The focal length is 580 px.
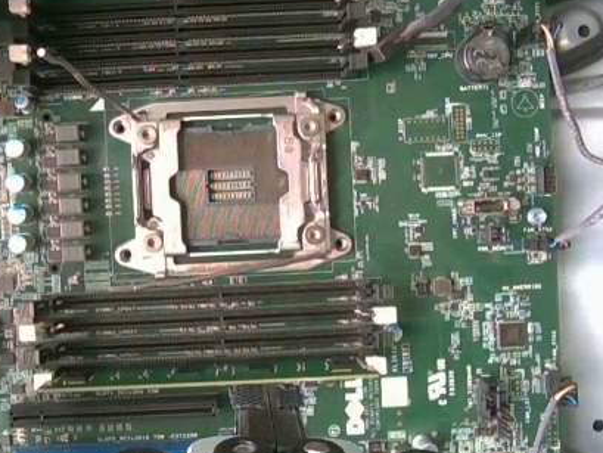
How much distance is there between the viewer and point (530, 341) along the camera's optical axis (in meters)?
0.270

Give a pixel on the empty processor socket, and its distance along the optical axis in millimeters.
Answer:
(224,182), 251 millimeters

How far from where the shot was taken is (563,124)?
10.87 inches

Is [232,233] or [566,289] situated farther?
[566,289]

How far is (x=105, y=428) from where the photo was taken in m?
0.250

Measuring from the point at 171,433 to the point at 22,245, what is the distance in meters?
0.105

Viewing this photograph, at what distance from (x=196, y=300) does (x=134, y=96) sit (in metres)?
0.093

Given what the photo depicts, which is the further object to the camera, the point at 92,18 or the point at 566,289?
the point at 566,289

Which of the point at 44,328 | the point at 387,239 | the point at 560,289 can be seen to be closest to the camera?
the point at 44,328

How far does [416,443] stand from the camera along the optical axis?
0.870ft

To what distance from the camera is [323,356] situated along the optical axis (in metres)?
0.256

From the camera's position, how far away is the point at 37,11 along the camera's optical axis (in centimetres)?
23.7

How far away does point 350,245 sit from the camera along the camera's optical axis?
0.850ft

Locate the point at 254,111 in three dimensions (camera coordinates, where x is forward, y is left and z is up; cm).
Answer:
(25.3, 2.1, 5.0)

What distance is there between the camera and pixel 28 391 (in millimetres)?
246

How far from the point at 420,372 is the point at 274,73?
0.482 feet

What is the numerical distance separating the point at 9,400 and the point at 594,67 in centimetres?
31.2

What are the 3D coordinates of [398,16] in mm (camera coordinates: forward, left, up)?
(261, -42, 92)
